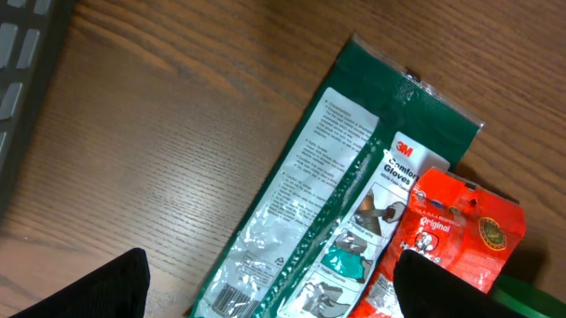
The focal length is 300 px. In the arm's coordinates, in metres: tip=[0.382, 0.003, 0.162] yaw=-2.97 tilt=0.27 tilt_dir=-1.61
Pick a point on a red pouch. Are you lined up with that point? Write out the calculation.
Red pouch: at (454, 234)
Going straight down, the gripper lands at: (257, 160)
Offset right in the image ≈ 0.162 m
Offset up in the image ≈ -0.055 m
Image right, in the arm's axes = (cos(yaw), sin(yaw)) = (cos(-2.97), sin(-2.97)) = (-0.985, -0.171)
Image up, in the arm's axes = (-sin(yaw), cos(yaw)) = (0.171, -0.985)
Move = offset right × image right + offset up × image up = 0.162 × (-0.985, -0.171) + (-0.055) × (0.171, -0.985) = (-0.169, 0.026) m
Target = tip + move = (0.382, 0.003) + (-0.169, 0.026) = (0.213, 0.029) m
Length of the move = √((-0.169)² + 0.026²) = 0.171 m
Lined up (within 0.02 m)? 0.171 ≥ 0.02, so no
